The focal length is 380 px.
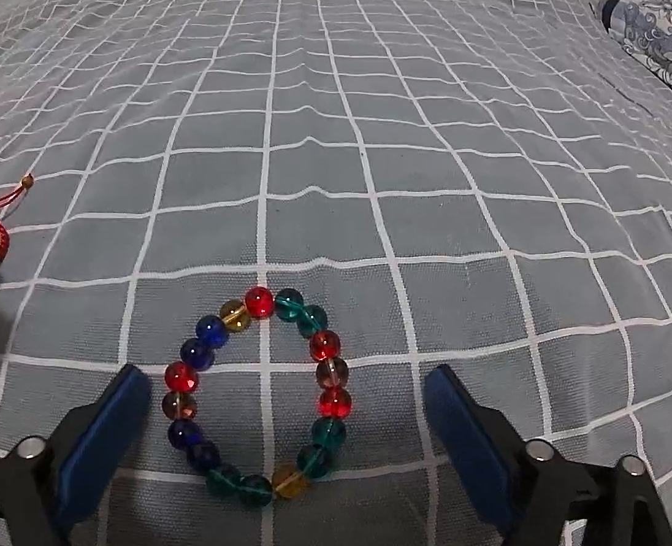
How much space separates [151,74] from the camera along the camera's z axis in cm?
24.0

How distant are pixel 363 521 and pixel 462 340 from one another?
6.6 centimetres

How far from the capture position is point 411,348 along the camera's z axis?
0.120m

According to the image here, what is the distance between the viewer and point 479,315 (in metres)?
0.129

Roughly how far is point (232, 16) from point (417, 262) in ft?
1.218

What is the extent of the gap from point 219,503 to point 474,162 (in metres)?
0.186

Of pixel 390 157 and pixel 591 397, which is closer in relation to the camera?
pixel 591 397

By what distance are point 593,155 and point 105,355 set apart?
0.962 ft

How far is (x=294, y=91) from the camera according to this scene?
0.221m

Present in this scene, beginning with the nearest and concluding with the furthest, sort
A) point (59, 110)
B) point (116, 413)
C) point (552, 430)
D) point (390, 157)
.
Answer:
point (116, 413)
point (552, 430)
point (390, 157)
point (59, 110)

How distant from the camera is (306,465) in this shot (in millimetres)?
95

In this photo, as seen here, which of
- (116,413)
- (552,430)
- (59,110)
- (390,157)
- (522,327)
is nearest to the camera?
(116,413)

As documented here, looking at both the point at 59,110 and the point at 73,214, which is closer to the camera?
the point at 73,214

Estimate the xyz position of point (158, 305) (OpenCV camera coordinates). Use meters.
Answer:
(-0.062, 0.011, 0.122)

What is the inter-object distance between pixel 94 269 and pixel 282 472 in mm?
104

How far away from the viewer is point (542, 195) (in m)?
0.172

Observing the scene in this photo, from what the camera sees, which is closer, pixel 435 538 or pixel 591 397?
pixel 435 538

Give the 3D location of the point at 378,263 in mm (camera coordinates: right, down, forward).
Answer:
(15, -3, 138)

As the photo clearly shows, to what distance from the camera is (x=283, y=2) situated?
0.376 meters

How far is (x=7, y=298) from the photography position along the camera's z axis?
113 millimetres

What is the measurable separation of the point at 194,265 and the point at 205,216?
2.5 centimetres

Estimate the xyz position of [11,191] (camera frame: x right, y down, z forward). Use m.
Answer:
(-0.183, -0.047, 0.153)

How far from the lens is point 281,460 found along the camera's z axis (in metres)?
0.098
